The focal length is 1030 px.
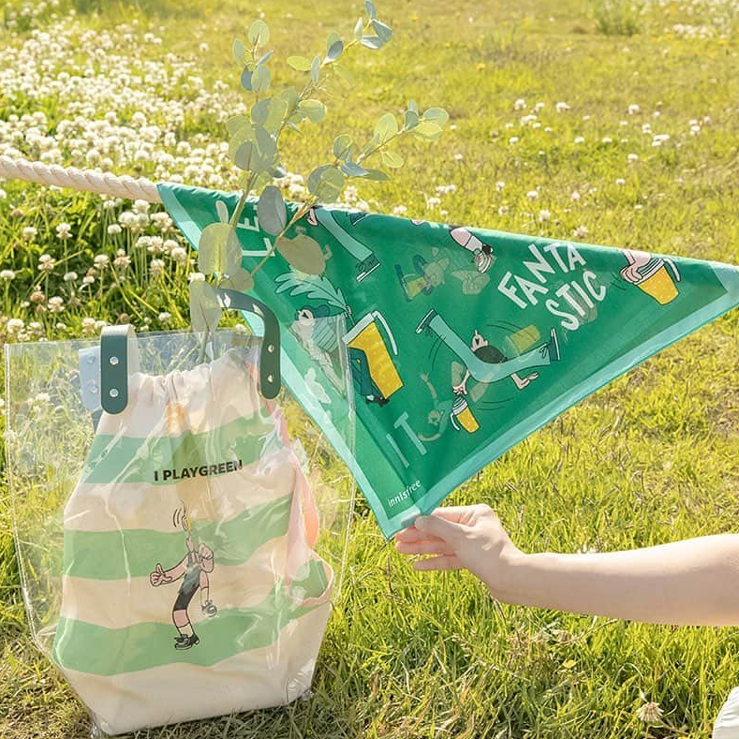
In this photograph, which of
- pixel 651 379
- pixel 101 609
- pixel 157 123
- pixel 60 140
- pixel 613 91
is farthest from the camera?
pixel 613 91

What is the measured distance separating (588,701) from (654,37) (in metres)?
8.76

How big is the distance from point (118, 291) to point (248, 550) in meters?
2.20

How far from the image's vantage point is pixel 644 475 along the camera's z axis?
3358 mm

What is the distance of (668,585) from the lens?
185 centimetres

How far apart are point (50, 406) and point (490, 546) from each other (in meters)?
0.93

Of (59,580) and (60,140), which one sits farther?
(60,140)

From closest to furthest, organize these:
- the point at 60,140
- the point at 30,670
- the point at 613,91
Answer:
1. the point at 30,670
2. the point at 60,140
3. the point at 613,91

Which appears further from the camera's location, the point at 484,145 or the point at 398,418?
the point at 484,145

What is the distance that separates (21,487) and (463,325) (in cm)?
98

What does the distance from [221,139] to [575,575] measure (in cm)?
488

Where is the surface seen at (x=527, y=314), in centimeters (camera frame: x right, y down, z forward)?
(32, -11, 207)

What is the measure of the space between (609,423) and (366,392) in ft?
5.49

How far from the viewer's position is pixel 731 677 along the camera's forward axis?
2.44m

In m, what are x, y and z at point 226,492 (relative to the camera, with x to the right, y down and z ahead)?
(-0.29, 0.25, 2.07)

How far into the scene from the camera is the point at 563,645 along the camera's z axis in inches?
99.6

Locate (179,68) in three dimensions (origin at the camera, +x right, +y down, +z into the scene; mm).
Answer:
(-1453, -2297, 7792)

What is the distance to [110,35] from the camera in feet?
29.4

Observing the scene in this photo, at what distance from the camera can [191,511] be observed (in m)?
2.07

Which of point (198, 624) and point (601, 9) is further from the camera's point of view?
point (601, 9)

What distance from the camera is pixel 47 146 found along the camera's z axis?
438 centimetres

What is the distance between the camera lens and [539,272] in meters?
2.03

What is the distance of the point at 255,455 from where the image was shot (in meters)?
2.08
